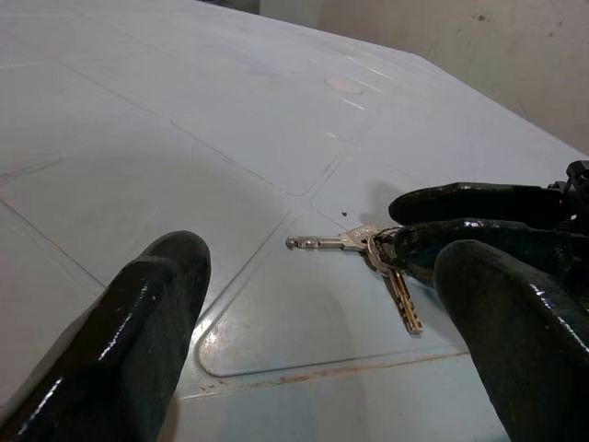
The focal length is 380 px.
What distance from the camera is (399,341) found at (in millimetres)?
141

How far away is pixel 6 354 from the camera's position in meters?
0.099

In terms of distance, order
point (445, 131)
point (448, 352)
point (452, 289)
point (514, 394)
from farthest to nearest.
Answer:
1. point (445, 131)
2. point (448, 352)
3. point (452, 289)
4. point (514, 394)

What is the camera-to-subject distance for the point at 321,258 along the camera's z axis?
0.169m

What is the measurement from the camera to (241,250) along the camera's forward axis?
0.522 feet

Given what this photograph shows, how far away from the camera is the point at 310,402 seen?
0.366 ft

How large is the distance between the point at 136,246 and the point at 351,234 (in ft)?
0.323

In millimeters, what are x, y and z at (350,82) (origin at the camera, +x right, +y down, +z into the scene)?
(65, -175, 475)

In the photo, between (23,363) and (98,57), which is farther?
(98,57)

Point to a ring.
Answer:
[373,253]

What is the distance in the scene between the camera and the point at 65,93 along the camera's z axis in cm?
23.6

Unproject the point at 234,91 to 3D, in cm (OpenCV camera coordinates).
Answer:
(-5.6, -11.2, 32.5)

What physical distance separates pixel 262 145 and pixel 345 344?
0.516 feet

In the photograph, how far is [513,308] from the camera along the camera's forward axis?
0.072m

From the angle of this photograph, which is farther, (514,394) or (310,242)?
(310,242)

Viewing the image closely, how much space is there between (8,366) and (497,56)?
1.142 m

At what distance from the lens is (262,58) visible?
17.92 inches

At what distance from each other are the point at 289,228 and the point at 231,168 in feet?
0.193
